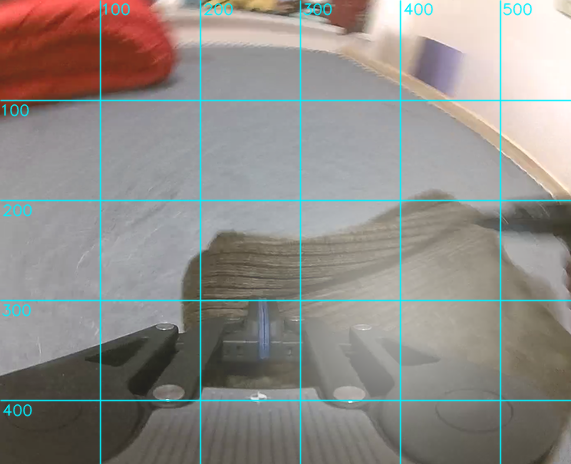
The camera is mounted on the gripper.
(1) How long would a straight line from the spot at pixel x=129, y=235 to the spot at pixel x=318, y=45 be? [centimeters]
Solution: That's roughly 139.1 centimetres.
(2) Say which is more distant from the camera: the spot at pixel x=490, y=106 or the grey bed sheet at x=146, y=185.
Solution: The farther one is the spot at pixel x=490, y=106.
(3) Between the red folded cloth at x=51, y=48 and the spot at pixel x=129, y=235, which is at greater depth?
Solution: The red folded cloth at x=51, y=48, by depth.
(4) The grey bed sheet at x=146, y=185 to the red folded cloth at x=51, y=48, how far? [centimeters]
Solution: Approximately 44.8 centimetres.
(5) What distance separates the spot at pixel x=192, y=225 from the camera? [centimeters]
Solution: Maybe 32.7 centimetres.
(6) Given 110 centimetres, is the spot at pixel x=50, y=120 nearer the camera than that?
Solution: yes
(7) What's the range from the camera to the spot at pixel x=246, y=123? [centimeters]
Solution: Somewhere near 53.9 centimetres.
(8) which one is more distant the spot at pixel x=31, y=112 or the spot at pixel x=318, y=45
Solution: The spot at pixel x=318, y=45 lies farther out.
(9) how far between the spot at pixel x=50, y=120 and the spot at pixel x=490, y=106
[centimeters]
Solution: They're about 157.7 centimetres apart.
